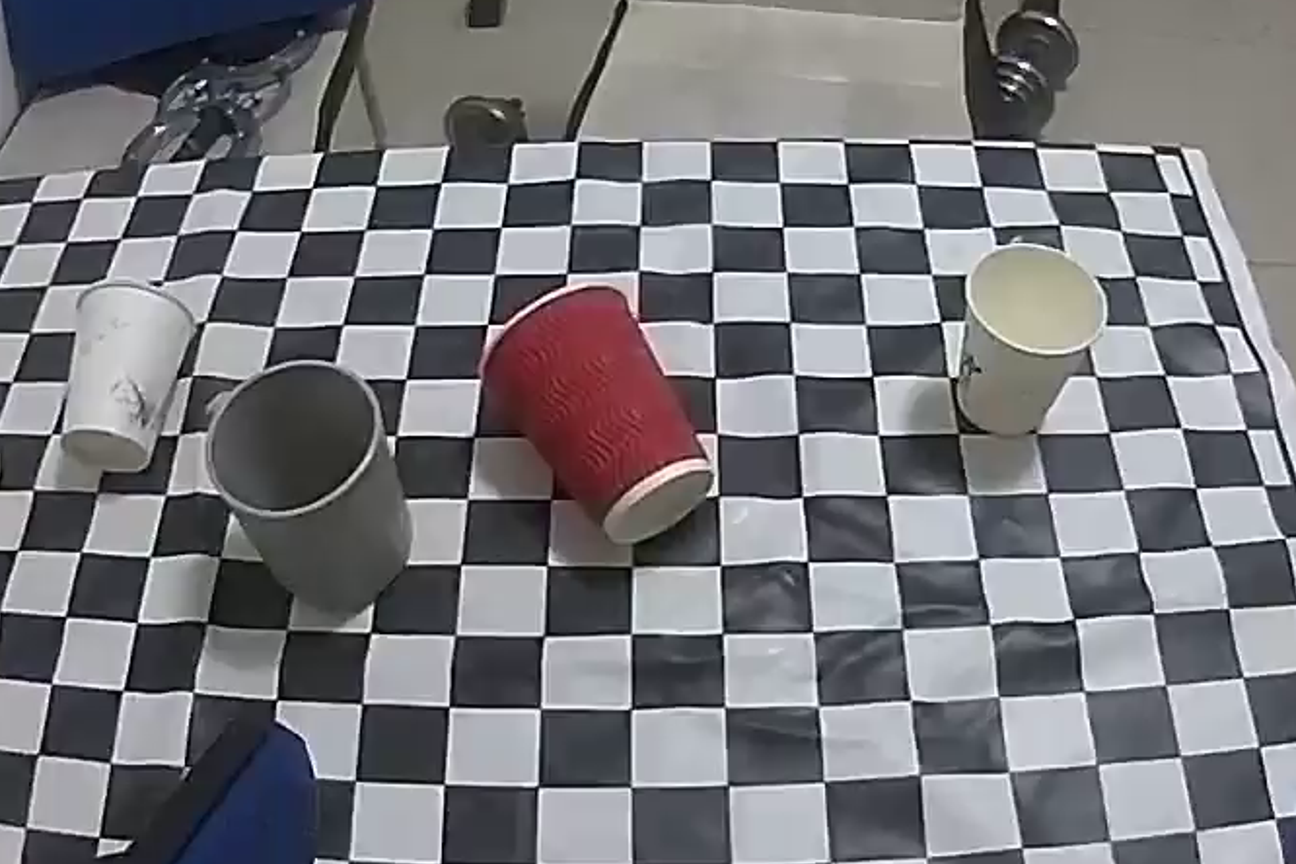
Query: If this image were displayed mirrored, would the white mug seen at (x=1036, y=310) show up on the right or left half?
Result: left
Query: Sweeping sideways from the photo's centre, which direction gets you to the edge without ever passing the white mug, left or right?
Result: left
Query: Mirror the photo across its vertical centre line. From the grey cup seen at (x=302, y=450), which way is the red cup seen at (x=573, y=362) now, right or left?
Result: left
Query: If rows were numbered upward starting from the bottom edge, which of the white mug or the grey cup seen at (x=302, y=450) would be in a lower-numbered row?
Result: the grey cup
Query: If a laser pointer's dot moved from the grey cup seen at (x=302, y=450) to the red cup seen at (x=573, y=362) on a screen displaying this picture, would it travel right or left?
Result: right
